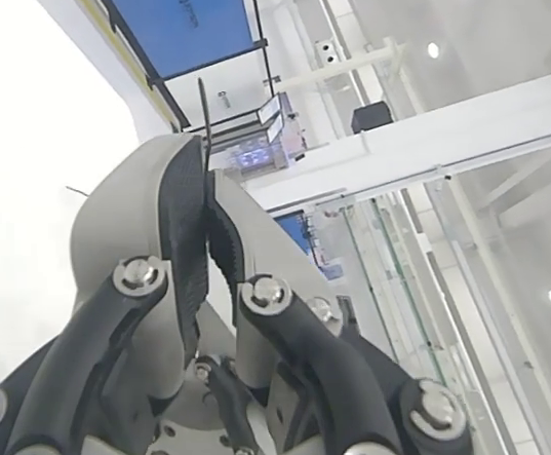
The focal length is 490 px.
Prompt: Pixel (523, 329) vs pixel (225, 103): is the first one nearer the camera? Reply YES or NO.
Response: NO.

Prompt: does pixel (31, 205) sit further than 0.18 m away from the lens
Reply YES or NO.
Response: YES.

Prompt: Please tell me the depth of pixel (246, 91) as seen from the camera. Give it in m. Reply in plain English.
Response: That's 3.7 m.

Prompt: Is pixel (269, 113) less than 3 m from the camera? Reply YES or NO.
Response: NO.

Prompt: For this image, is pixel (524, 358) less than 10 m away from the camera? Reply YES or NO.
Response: YES.

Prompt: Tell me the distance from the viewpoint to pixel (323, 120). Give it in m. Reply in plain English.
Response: It's about 5.5 m away.

